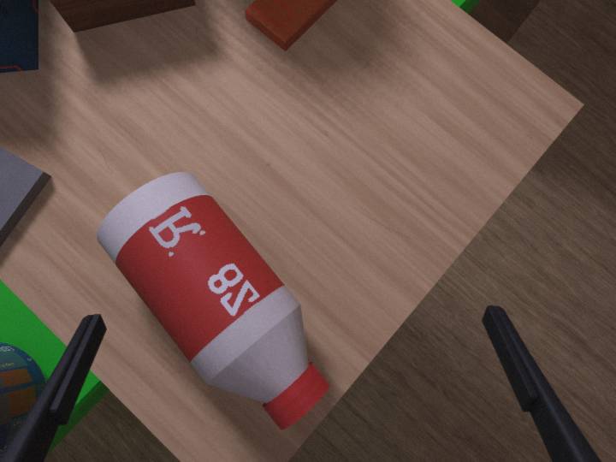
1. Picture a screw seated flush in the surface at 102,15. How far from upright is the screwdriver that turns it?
90°
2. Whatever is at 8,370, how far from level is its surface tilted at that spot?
90°
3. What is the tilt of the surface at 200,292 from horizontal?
3°
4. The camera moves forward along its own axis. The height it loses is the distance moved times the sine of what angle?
78°
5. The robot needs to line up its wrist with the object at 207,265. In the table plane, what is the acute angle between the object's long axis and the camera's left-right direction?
50°
